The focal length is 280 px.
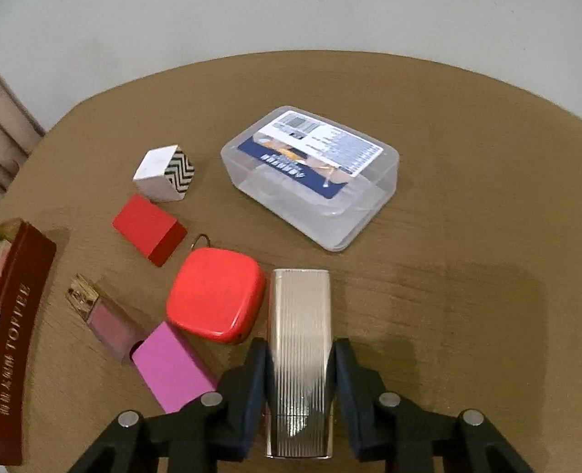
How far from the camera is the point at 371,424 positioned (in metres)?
0.06

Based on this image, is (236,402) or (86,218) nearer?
(236,402)

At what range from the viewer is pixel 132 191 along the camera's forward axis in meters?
0.20

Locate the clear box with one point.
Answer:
[311, 175]

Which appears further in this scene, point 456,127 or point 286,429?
point 456,127

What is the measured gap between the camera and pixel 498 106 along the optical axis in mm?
179

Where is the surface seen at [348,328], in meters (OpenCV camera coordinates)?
(0.026, 0.041, 0.120)

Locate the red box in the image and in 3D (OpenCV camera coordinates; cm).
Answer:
(213,300), at (-3.5, 2.9, 12.3)

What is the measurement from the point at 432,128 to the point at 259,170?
0.13 meters

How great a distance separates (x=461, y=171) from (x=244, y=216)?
13.7 cm

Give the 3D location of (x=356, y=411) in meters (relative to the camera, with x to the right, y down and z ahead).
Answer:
(0.018, 0.047, 0.064)

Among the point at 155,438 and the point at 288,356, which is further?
the point at 288,356

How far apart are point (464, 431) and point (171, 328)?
0.12 m

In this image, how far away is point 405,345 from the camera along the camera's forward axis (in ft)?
0.36

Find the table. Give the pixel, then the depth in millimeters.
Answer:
(464,147), 160 millimeters

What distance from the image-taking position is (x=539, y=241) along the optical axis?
0.389 feet

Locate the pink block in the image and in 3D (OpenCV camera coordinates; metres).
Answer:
(170, 366), at (-0.054, 0.056, 0.107)

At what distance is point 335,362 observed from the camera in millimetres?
96

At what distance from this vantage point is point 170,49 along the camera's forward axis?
317mm

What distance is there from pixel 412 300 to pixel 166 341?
11.6cm

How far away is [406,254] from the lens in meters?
0.13

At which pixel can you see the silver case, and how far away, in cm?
[301, 316], 10.5 cm
